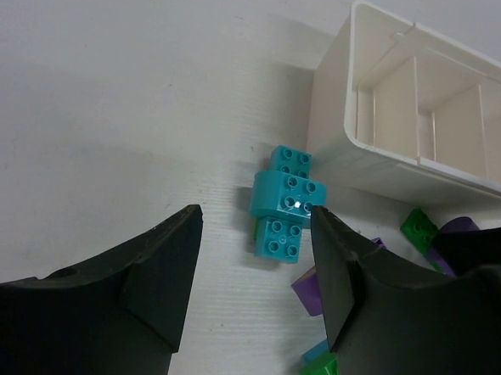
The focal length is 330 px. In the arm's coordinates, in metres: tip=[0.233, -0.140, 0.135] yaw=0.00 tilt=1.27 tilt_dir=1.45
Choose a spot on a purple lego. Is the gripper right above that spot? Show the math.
Purple lego: at (306, 286)
Where the gripper would land: (208, 250)
Error right in the picture ≈ 0.080 m
Error up in the picture ≈ -0.027 m
Picture right, in the arm's axes = (cos(yaw), sin(yaw)) = (cos(0.00), sin(0.00)) = (1.000, 0.000)
Picture up, in the arm's axes = (-sin(yaw), cos(yaw)) = (0.000, 1.000)
Move = error right × picture right + error up × picture up = 0.080 × (1.000, 0.000) + (-0.027) × (0.000, 1.000) = (0.080, -0.027) m
New position = tip + move = (0.233, -0.140) + (0.080, -0.027) = (0.313, -0.167) m
Length of the move = √(0.080² + (-0.027)²) = 0.084 m
Lined up (within 0.02 m)? 0.084 ≥ 0.02, so no
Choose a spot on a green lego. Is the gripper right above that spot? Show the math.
Green lego: at (418, 228)
Where the gripper would land: (208, 250)
Error right in the picture ≈ 0.212 m
Error up in the picture ≈ 0.029 m
Picture right, in the arm's axes = (cos(yaw), sin(yaw)) = (cos(0.00), sin(0.00)) = (1.000, 0.000)
Picture up, in the arm's axes = (-sin(yaw), cos(yaw)) = (0.000, 1.000)
Move = error right × picture right + error up × picture up = 0.212 × (1.000, 0.000) + 0.029 × (0.000, 1.000) = (0.212, 0.029) m
New position = tip + move = (0.233, -0.140) + (0.212, 0.029) = (0.445, -0.111) m
Length of the move = √(0.212² + 0.029²) = 0.214 m
Lined up (within 0.02 m)? 0.214 ≥ 0.02, so no
